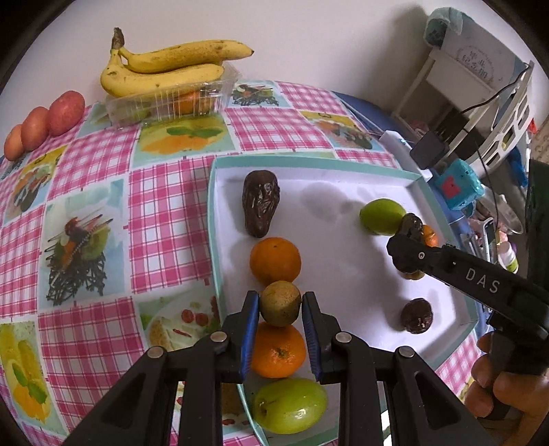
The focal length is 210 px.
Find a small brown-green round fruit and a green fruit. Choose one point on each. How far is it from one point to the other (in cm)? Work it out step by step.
Small brown-green round fruit: pixel (280, 303), depth ≈ 11.0 cm
Green fruit: pixel (290, 405), depth ≈ 9.0 cm
Offset in the image plane ≈ 5.7 cm
Depth offset = 11.0 - 9.0 = 2.0 cm
Distance = √(offset in the image plane² + depth offset²) = √(5.7² + 2.0²) = 6.0 cm
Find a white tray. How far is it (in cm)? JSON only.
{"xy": [346, 271], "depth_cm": 17.9}
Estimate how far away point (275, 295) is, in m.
0.112
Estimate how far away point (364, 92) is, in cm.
41.8
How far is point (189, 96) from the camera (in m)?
0.203
